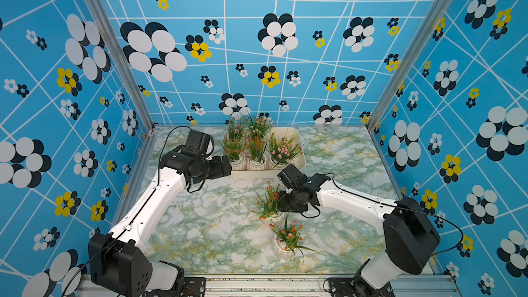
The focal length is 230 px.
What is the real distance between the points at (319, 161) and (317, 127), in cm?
22.8
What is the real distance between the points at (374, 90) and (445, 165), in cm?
44.7
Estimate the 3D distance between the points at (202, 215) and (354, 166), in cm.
71.5
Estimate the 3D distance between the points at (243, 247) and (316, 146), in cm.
59.8
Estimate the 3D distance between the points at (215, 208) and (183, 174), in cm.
44.3
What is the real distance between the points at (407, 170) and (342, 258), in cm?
50.5
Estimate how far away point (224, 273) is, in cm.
78.9
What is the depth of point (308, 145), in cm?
115.1
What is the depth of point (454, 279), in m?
0.772
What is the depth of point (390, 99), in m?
1.098
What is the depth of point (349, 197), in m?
0.551
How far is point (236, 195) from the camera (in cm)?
97.8
